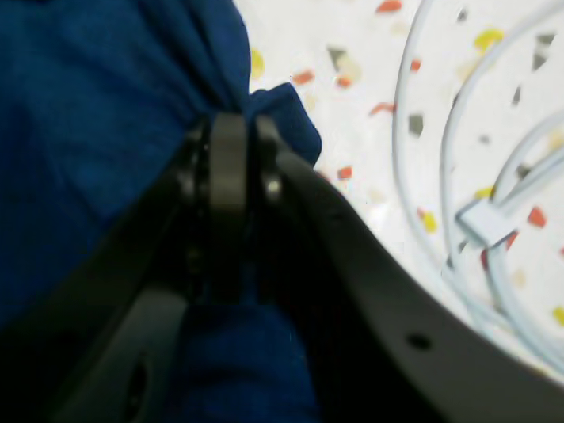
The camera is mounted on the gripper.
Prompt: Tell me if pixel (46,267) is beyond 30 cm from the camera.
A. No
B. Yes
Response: A

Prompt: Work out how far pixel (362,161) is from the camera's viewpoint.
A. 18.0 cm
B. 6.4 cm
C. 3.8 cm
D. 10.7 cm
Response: A

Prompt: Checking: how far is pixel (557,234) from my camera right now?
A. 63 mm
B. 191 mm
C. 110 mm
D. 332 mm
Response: B

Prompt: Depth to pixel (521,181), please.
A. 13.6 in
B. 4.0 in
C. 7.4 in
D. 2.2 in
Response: C

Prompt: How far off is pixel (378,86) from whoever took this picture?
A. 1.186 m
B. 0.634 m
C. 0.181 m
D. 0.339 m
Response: C

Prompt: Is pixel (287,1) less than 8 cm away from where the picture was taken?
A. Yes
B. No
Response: B

